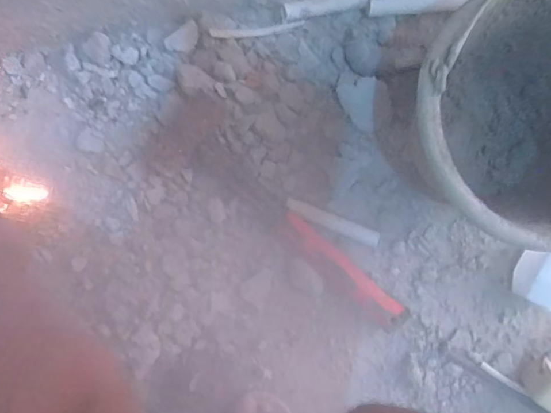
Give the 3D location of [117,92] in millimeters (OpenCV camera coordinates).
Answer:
(-194, -139, 581)

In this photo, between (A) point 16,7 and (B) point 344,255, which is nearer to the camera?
(A) point 16,7

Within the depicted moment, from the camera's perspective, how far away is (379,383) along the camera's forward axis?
1.879ft

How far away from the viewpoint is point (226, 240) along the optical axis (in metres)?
0.58

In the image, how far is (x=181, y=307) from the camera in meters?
0.56

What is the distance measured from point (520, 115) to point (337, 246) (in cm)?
28.0

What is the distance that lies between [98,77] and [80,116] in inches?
2.21

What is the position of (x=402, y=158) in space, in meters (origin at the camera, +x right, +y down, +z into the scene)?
(0.162, -0.060, 0.584)

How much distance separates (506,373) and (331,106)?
0.41m

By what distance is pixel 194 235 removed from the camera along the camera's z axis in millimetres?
572

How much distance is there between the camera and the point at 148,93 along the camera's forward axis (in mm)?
583

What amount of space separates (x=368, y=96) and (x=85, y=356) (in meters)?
0.48

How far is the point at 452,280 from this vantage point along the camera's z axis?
58.2cm

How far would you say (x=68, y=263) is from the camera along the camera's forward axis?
577 mm

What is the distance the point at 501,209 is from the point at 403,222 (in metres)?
0.12

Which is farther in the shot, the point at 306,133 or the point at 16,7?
the point at 306,133

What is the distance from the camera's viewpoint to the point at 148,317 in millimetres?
551

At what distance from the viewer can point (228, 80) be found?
574 mm

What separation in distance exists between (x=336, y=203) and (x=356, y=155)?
6.6 centimetres

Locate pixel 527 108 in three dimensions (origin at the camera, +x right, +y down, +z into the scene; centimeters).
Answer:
(31.3, -12.1, 56.4)

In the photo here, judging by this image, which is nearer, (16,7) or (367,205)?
(16,7)
